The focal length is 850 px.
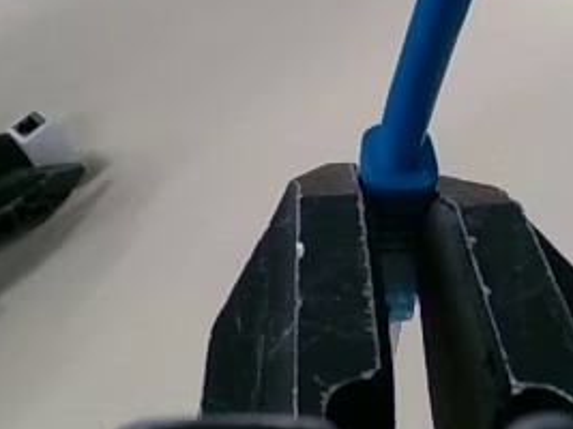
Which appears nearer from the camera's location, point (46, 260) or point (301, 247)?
point (301, 247)

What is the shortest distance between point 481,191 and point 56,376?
26.1 cm

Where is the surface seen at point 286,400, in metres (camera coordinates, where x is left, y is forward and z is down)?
(0.000, 0.065, 0.014)

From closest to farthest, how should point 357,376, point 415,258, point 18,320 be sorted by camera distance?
1. point 357,376
2. point 415,258
3. point 18,320

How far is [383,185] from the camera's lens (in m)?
0.09

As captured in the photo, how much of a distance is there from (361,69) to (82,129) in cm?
14.6

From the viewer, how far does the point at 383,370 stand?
6.7 centimetres

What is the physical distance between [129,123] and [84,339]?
0.419 feet

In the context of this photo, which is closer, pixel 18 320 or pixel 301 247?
pixel 301 247

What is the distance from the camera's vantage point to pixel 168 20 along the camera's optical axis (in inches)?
18.67

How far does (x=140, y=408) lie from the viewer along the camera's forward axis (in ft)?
0.97

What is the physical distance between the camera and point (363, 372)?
0.07 metres

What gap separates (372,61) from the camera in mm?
378

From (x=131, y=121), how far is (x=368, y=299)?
0.36 metres

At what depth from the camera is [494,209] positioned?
8.8cm

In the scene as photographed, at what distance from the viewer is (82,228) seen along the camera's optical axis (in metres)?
0.38

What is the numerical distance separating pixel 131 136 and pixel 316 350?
0.35 m

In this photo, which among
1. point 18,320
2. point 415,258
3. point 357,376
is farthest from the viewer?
point 18,320

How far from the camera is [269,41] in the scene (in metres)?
0.42

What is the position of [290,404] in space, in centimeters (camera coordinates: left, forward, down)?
(0.0, 6.5, 1.4)

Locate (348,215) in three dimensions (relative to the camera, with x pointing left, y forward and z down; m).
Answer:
(-0.006, 0.084, 0.000)

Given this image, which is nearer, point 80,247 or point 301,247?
point 301,247
